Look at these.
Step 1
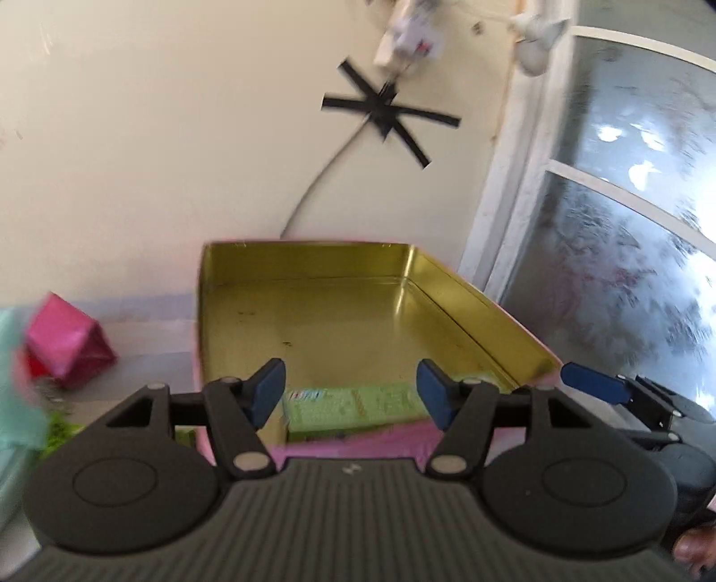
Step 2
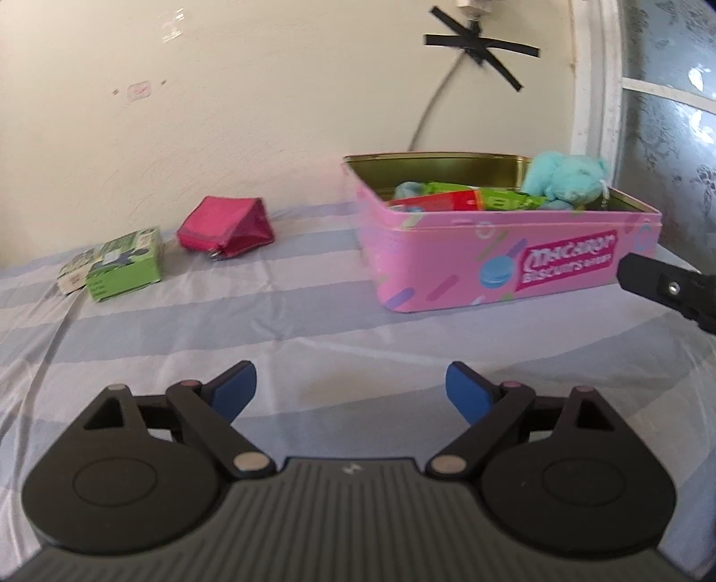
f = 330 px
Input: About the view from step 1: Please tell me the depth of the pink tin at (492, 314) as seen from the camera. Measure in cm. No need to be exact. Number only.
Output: 36
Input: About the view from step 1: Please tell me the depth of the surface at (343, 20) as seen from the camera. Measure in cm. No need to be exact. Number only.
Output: 31
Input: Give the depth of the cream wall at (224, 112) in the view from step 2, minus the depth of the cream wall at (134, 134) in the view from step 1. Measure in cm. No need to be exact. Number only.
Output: 11
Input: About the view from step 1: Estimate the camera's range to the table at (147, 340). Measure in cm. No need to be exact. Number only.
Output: 30
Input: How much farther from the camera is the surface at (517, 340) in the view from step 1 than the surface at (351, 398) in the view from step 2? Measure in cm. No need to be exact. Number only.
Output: 15
